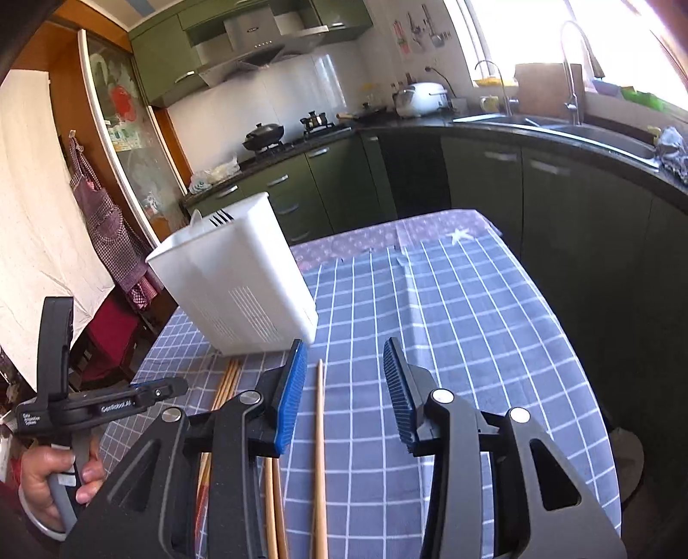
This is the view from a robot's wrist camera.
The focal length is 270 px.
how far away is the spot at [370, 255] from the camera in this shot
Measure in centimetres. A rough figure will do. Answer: Somewhere near 39 centimetres.
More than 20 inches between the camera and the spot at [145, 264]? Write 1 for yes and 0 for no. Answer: 1
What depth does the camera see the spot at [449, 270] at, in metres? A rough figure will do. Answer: I'd estimate 0.31 metres.
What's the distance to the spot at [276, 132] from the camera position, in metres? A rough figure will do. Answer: About 1.62 metres.
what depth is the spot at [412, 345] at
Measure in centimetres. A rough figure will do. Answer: The depth is 24 centimetres.
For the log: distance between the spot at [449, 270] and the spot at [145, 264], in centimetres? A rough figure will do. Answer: Just about 137 centimetres.
